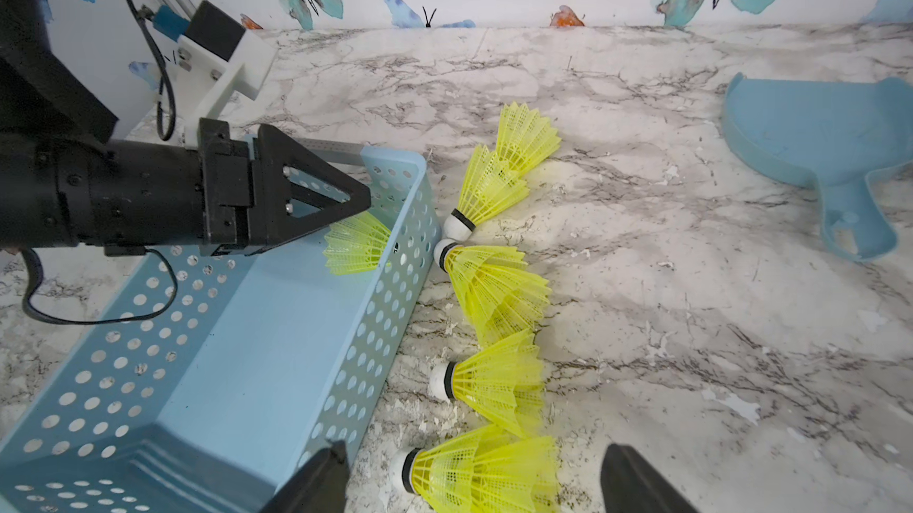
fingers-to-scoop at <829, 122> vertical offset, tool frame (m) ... 0.059 up
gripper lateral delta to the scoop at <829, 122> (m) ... 0.316 to the right
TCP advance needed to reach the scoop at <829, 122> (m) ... 0.268
